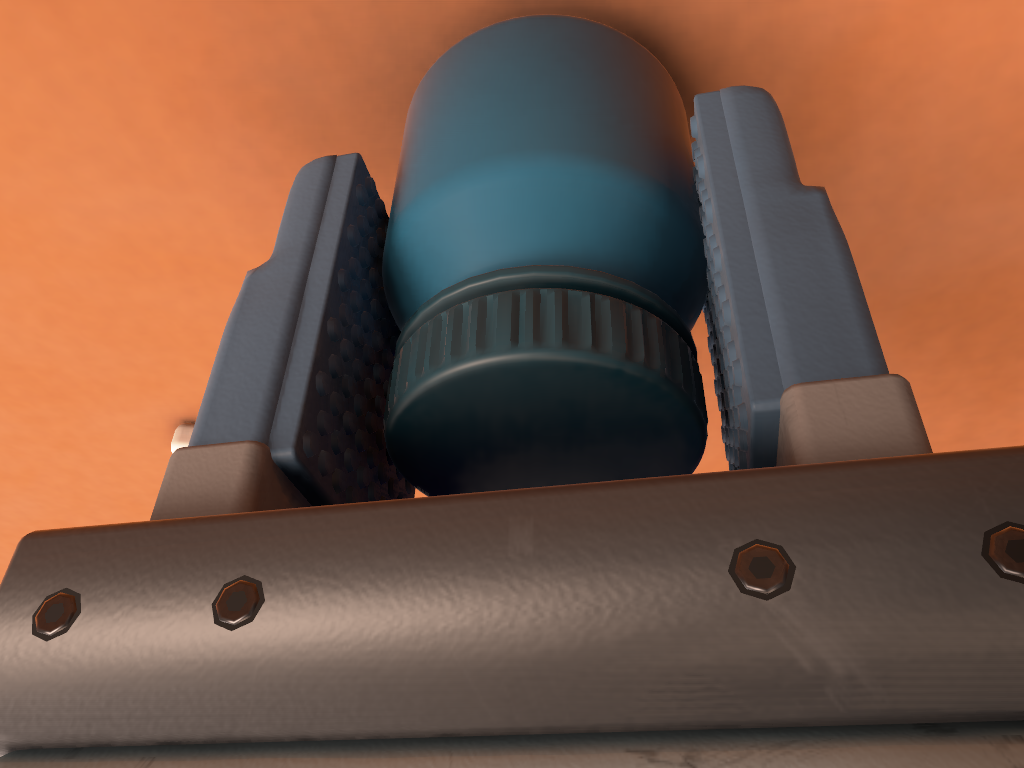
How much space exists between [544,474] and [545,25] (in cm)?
6.5

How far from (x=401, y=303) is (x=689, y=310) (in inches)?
1.56

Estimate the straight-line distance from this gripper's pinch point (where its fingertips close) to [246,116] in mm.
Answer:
60

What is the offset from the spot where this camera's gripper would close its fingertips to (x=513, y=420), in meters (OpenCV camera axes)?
(-0.005, 0.030, -0.032)

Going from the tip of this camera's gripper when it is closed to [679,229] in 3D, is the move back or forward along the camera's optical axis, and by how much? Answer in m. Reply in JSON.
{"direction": "back", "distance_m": 0.022}

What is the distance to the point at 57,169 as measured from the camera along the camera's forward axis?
15.7cm

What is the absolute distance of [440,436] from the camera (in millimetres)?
100

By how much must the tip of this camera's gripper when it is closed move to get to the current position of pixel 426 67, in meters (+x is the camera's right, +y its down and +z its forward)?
(-0.020, -0.028, 0.009)

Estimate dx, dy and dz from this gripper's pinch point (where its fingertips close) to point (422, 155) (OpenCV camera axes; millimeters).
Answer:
(-18, -6, -16)

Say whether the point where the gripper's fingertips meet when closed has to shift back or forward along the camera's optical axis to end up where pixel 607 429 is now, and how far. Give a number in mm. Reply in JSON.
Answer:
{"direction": "back", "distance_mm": 31}

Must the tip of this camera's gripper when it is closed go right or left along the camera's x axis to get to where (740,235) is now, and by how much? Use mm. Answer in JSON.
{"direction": "right", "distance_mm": 21}

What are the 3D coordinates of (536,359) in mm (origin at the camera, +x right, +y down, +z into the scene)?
(3, -3, 88)

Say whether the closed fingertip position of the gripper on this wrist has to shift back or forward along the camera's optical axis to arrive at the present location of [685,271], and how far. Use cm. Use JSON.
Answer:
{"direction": "back", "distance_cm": 2.0}

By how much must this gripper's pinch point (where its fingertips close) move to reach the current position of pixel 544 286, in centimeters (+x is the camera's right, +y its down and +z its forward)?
(-0.1, 1.4, -3.3)

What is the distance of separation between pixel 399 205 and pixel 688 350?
0.045 m

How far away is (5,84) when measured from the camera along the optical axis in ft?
0.468

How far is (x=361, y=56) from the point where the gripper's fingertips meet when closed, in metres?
0.043

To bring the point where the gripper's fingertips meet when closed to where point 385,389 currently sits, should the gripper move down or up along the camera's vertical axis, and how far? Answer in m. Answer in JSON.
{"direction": "down", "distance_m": 0.026}

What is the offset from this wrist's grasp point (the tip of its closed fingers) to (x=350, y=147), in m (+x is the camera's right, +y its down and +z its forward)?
(-0.035, -0.018, 0.023)

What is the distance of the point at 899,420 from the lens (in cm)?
7.2
